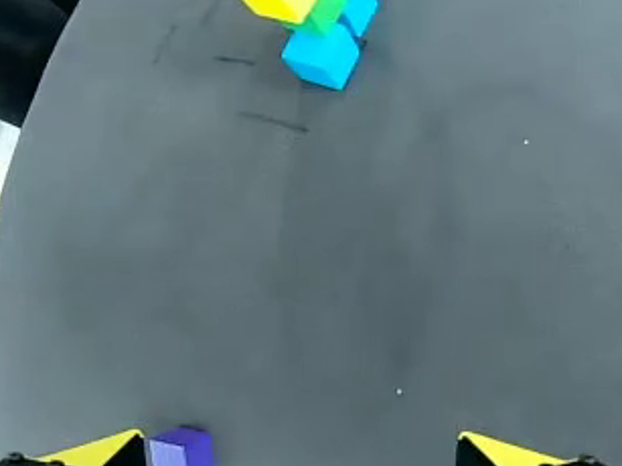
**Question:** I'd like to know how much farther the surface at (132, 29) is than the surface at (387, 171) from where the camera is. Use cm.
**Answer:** The surface at (132, 29) sits 9.7 centimetres further back.

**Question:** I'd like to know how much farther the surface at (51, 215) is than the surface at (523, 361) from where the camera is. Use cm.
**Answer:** The surface at (51, 215) sits 14.4 centimetres further back.

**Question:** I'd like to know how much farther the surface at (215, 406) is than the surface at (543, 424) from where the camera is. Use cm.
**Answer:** The surface at (215, 406) sits 7.0 centimetres further back.

